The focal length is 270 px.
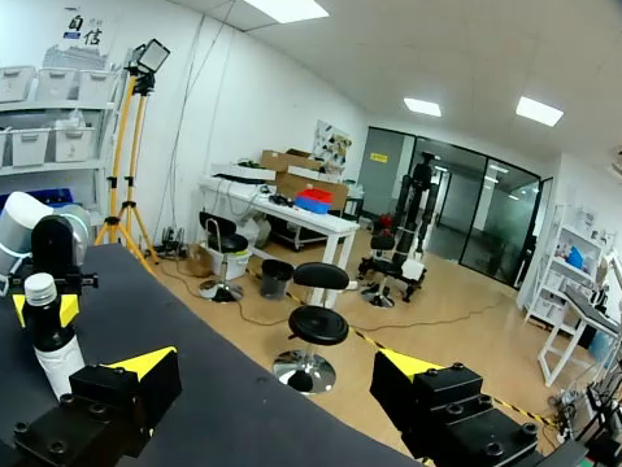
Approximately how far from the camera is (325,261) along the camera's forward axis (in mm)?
1833

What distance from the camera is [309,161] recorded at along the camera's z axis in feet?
10.773

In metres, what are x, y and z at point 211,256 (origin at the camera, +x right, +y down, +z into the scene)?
(-0.841, 0.183, 2.194)

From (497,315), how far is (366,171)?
3468 mm

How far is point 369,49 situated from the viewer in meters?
2.382

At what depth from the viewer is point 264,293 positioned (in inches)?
84.30

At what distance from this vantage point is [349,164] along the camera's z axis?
484.8 centimetres

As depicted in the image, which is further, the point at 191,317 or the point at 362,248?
the point at 362,248

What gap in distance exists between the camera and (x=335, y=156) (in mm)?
4381

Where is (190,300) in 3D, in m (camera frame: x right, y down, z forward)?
(-0.879, 0.479, 1.816)

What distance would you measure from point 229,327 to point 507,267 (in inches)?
186.59

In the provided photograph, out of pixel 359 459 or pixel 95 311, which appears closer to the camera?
pixel 359 459

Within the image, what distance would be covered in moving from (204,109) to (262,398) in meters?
2.584

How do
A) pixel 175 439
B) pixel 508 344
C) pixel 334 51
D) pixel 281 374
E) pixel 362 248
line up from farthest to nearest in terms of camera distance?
pixel 362 248 → pixel 334 51 → pixel 508 344 → pixel 281 374 → pixel 175 439

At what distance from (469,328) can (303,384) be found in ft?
6.647

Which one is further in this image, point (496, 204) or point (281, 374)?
point (496, 204)

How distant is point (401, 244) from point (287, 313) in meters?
1.507

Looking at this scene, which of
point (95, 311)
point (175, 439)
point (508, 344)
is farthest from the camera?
point (508, 344)

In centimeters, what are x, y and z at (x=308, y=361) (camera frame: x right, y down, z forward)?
(-0.3, 70.7, 140.5)

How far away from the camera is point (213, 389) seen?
35.6cm

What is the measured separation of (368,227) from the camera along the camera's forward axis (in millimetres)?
5083

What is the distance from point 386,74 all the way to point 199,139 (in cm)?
233.6

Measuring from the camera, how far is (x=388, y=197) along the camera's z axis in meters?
5.012
